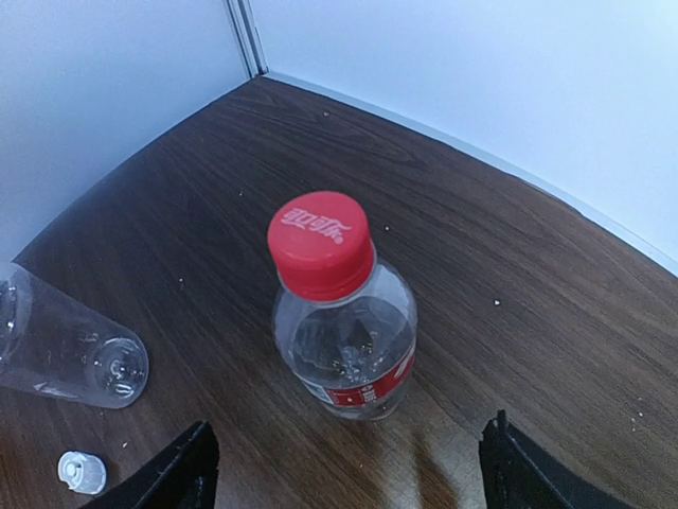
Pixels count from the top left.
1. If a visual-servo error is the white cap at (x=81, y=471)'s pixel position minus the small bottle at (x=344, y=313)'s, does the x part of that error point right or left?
left
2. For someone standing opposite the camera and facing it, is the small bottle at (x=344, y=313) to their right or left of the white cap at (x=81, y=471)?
left
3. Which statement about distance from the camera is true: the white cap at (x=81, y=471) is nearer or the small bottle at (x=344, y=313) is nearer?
the small bottle is nearer
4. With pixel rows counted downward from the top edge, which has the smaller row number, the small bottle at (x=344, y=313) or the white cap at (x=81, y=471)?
the small bottle
